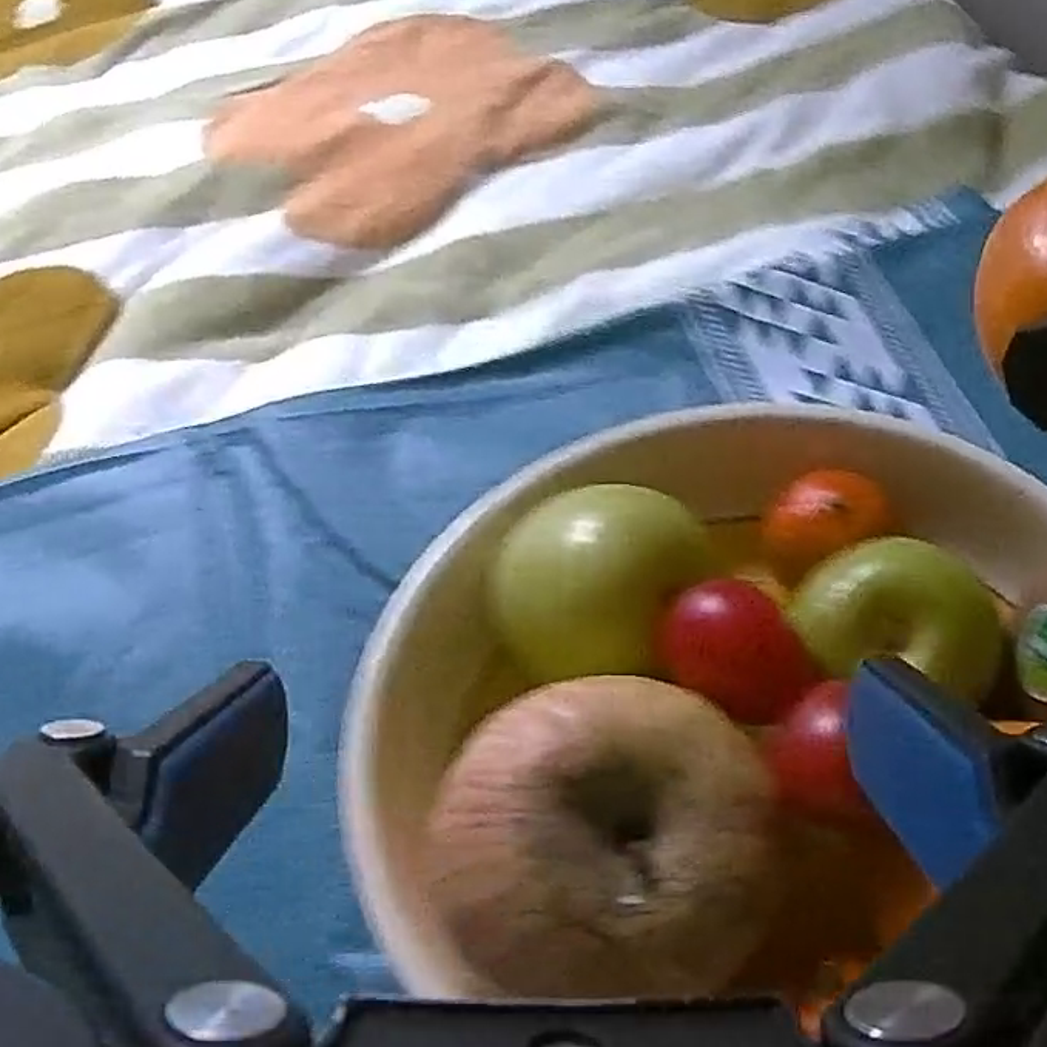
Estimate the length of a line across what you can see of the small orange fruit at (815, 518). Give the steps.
Actual size ≈ 3.5 cm
Edge pixels: (764, 546), (879, 484)
Size in pixels = sqrt((879 - 764)^2 + (546 - 484)^2) = 131 px
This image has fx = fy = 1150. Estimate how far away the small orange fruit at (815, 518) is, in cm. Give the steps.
Depth = focal length * actual size / size in pixels = 1150 * 3.5 / 131 = 30.7 cm
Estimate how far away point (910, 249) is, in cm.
40.0
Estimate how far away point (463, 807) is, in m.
0.209
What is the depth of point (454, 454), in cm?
35.6
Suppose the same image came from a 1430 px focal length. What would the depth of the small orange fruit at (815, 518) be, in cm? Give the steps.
Depth = focal length * actual size / size in pixels = 1430 * 3.5 / 131 = 38.2 cm
